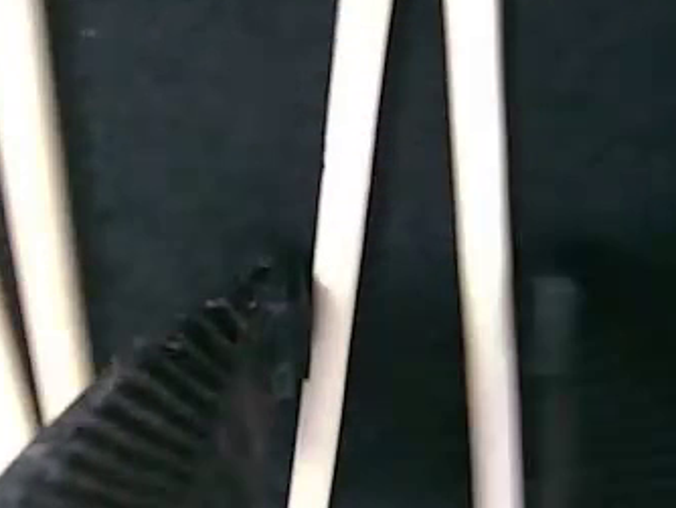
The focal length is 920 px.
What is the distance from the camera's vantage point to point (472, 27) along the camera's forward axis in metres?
0.105

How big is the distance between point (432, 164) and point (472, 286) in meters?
0.018

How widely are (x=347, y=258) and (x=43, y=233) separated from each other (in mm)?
39

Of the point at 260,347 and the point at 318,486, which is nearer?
the point at 260,347

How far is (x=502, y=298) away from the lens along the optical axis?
12.4cm

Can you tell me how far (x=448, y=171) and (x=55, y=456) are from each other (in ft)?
0.182

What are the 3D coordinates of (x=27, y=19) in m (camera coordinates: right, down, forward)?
(-0.036, -0.027, 0.107)

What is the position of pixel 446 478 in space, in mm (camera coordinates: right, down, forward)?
(16, 33, 141)

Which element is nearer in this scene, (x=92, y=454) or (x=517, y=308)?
(x=92, y=454)

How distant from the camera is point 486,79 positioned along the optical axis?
4.27 inches

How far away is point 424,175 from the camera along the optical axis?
0.381 ft

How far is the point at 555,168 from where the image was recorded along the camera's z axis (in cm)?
11.4

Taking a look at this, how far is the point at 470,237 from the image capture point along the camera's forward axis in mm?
119

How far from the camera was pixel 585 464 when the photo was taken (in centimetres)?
8.9

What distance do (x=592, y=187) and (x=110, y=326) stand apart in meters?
0.067

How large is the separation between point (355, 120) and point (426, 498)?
0.204 feet

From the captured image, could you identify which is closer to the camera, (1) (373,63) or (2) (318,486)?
(1) (373,63)

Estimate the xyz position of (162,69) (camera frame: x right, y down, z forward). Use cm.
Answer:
(-2.1, -2.2, 10.9)

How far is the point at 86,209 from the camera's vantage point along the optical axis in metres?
0.119

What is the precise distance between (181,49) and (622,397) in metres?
0.063

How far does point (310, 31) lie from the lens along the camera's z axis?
0.107 meters
